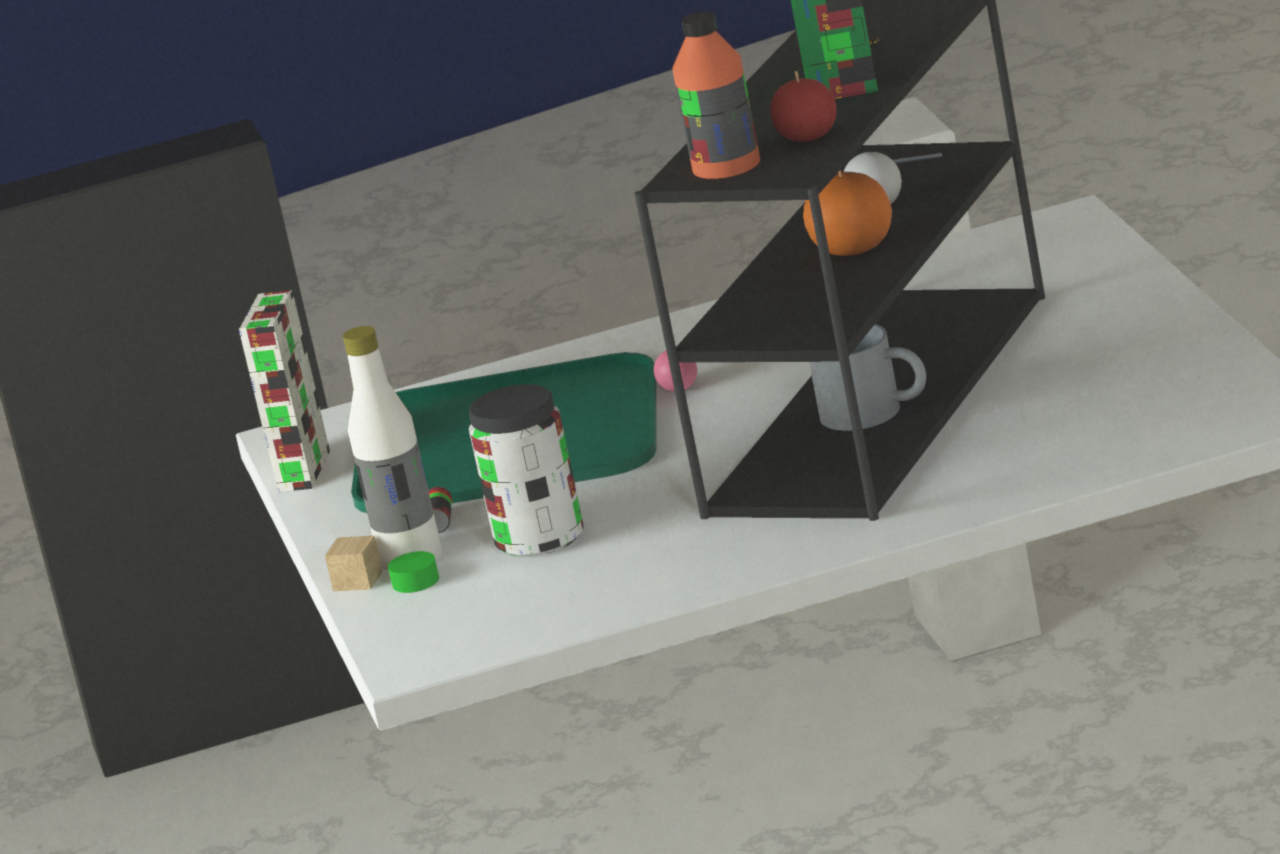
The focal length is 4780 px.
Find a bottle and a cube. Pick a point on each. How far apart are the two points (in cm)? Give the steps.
Bottle: pixel (714, 101), depth: about 425.2 cm
Cube: pixel (353, 563), depth: about 440.4 cm
Gap in the image plane: about 53.1 cm
Depth gap = 440.4 - 425.2 = 15.2 cm
Distance = sqrt(gap in the image plane^2 + depth gap^2) = sqrt(53.1^2 + 15.2^2) = 55.2 cm
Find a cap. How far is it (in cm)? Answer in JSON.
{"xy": [413, 572], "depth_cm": 438.0}
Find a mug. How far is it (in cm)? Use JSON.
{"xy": [867, 383], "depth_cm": 448.9}
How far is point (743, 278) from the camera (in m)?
4.479
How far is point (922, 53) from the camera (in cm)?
448.1
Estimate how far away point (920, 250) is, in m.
4.460
